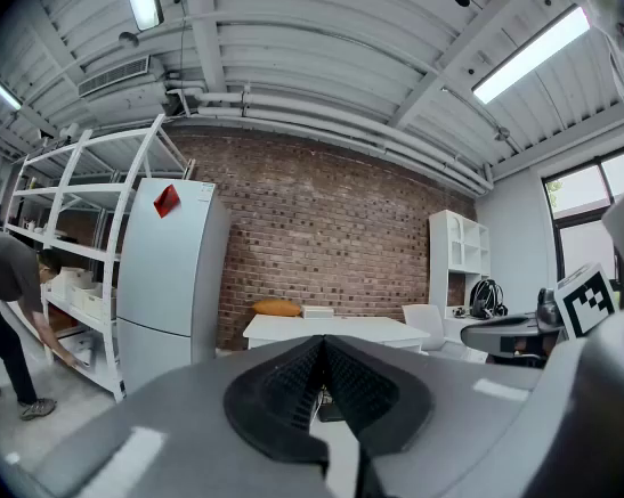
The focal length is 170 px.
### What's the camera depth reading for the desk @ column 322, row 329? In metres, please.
The scene depth at the desk @ column 322, row 329 is 1.07 meters.

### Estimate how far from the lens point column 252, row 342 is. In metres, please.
In this image, the depth of point column 252, row 342 is roughly 0.88 meters.

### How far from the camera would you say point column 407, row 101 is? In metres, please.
Along the camera's viewing axis, point column 407, row 101 is 1.36 meters out.

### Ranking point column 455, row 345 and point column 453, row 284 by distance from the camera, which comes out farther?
Of point column 455, row 345 and point column 453, row 284, the camera is farther from point column 453, row 284.

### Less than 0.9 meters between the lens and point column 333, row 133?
no

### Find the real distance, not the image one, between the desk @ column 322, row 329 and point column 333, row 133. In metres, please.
The real-world distance between the desk @ column 322, row 329 and point column 333, row 133 is approximately 1.88 meters.

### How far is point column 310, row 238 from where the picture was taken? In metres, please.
Point column 310, row 238 appears at a camera distance of 1.61 meters.

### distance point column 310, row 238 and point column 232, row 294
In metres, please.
In the real scene, point column 310, row 238 and point column 232, row 294 are separated by 0.86 meters, point to point.

